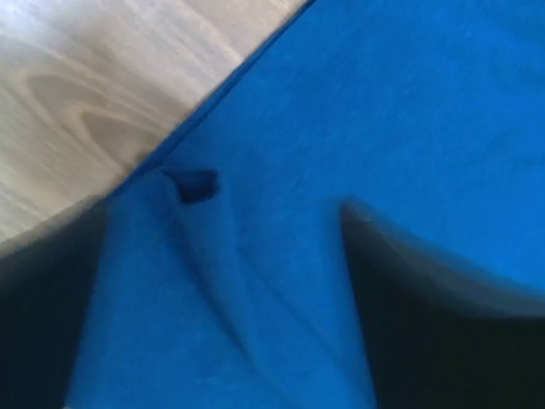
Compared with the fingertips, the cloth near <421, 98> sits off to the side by 97 mm to the right.
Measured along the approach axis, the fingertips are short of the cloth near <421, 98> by 90 mm.
